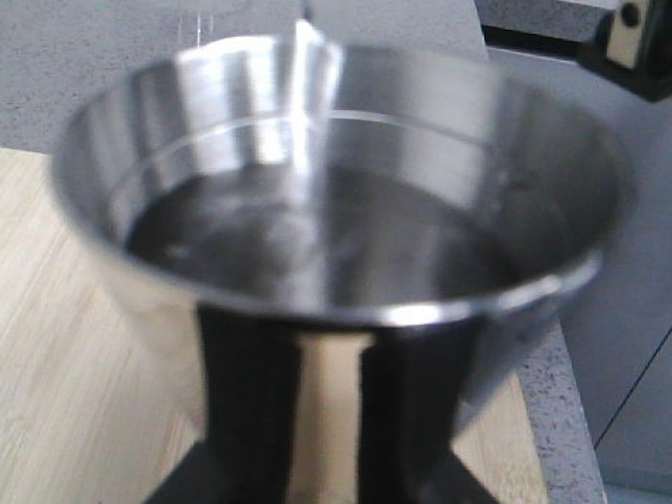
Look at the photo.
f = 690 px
how much further is the spot at pixel (547,6) than the spot at pixel (62,119) from the cam
Answer in mm.
Answer:
Approx. 331 mm.
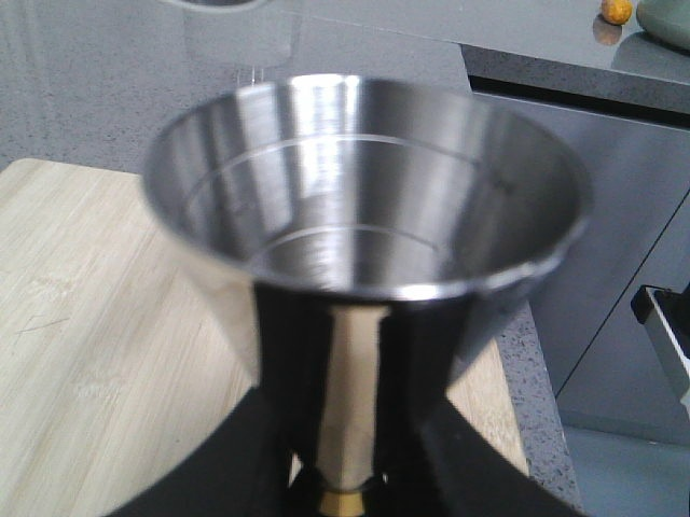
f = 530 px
how much further is the spot at pixel (500,92) than the upright jigger near (366,205) from the cam
Answer in mm.
Answer:
Approx. 663 mm.
